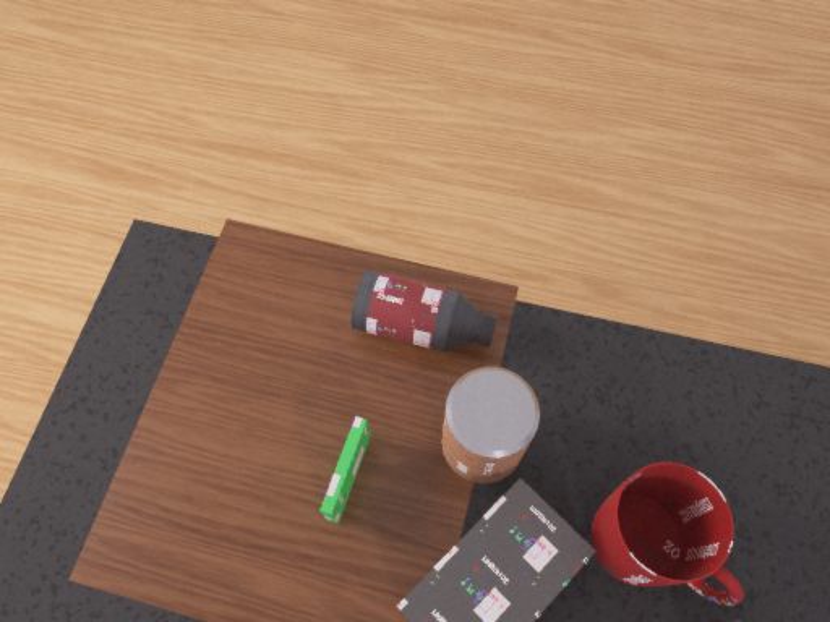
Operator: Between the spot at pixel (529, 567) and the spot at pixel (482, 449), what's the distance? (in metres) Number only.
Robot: 0.108
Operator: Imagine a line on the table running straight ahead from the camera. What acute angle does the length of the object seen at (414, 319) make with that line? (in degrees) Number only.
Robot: 74
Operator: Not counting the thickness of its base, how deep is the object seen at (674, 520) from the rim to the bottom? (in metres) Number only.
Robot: 0.104
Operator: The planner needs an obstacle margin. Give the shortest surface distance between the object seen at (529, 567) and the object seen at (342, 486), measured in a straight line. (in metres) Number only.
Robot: 0.087
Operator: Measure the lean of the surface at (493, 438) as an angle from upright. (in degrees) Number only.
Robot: 90
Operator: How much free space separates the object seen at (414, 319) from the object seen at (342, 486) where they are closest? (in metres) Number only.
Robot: 0.088
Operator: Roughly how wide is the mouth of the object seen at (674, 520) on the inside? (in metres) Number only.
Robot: 0.084
